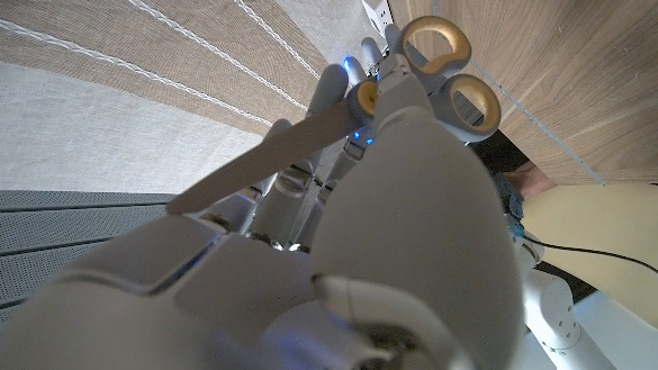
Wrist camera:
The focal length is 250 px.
**Question:** How far does the camera sit from the spot at pixel x=519, y=24? Answer in a sentence.
**Answer:** The photo places the spot at pixel x=519, y=24 at a depth of 35.9 cm.

**Question:** Distance of the spot at pixel x=542, y=136 from the lens? Answer in a sentence.
**Answer:** Measured from the camera, the spot at pixel x=542, y=136 is 54.4 cm away.

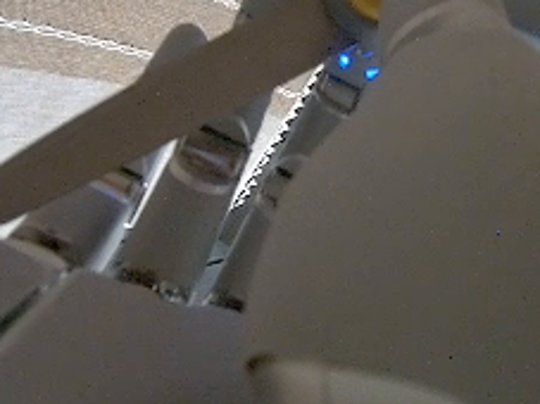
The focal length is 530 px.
**Question:** How far does the camera sit from the spot at pixel x=77, y=105? Answer in a sentence.
**Answer:** The photo places the spot at pixel x=77, y=105 at a depth of 74.7 cm.

**Question:** Distance of the spot at pixel x=141, y=122 from the lens? Answer in a sentence.
**Answer:** Measured from the camera, the spot at pixel x=141, y=122 is 10.9 cm away.

